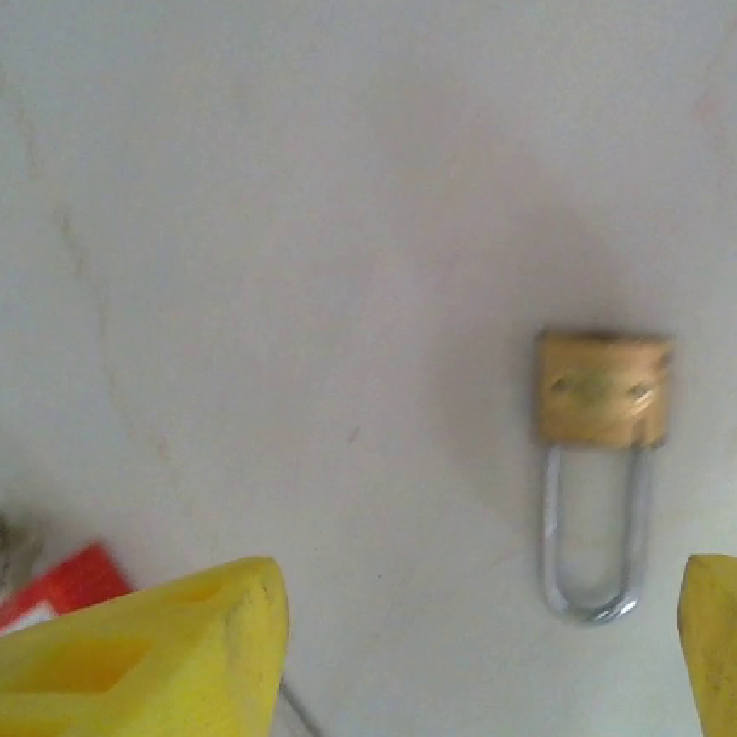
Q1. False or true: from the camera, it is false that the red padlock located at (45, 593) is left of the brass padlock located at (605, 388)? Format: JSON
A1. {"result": "false"}

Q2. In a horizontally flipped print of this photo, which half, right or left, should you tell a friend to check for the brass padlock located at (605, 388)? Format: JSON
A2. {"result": "left"}

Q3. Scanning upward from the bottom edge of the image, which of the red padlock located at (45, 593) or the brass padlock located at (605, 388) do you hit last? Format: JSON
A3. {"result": "the brass padlock"}

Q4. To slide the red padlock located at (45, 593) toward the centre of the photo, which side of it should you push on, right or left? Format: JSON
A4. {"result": "left"}

